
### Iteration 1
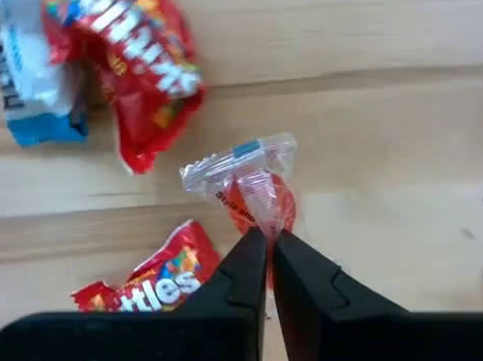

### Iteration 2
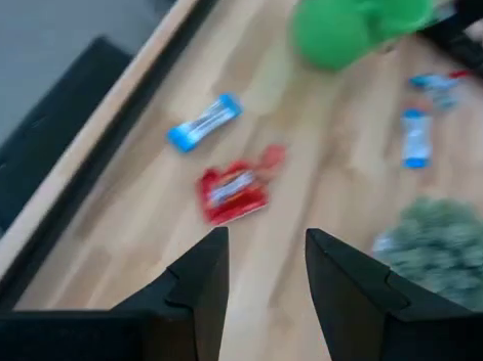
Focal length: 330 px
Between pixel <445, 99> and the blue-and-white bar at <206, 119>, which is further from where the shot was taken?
pixel <445, 99>
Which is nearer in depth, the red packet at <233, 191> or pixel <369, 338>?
pixel <369, 338>
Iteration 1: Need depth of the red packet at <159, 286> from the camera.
around 5.4 inches
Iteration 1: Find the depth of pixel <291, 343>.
around 3.2 inches
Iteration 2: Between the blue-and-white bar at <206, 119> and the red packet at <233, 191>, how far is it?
around 3.6 inches
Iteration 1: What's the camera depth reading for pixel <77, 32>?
around 4.2 inches
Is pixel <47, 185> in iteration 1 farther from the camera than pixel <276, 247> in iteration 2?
nope
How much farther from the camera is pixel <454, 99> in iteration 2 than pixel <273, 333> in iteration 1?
16.7 inches
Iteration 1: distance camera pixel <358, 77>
around 5.4 inches
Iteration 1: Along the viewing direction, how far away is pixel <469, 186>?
around 5.8 inches
